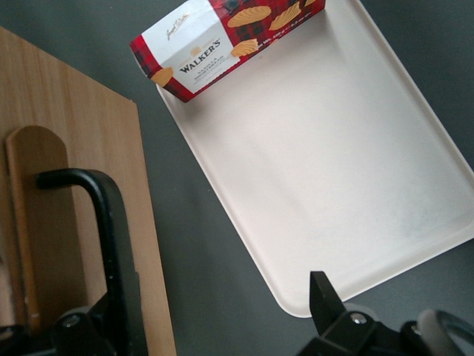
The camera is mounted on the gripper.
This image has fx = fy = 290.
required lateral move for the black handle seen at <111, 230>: left
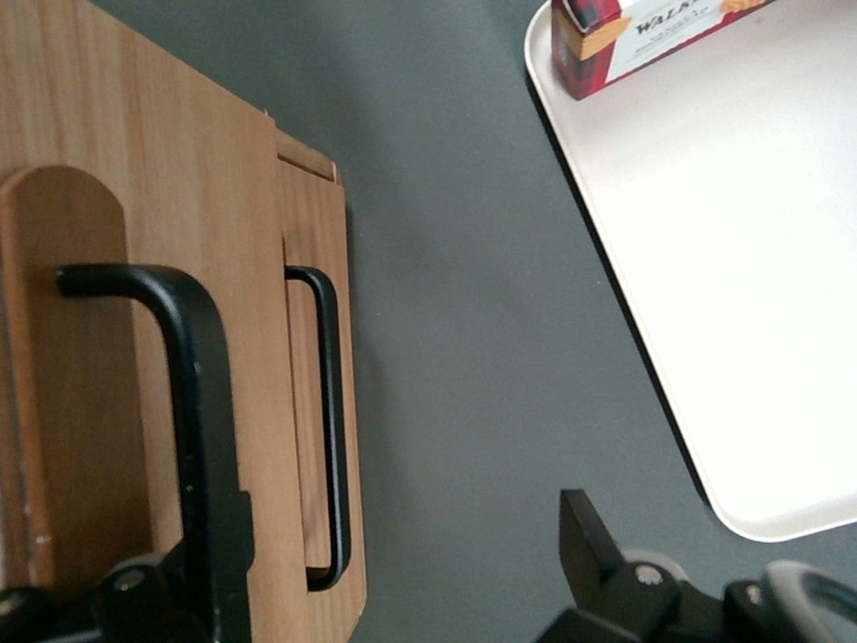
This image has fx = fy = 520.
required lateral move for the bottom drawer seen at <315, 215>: left
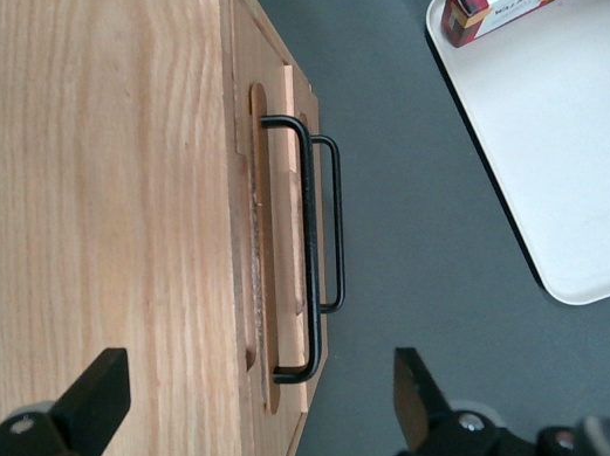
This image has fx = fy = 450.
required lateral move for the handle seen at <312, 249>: right
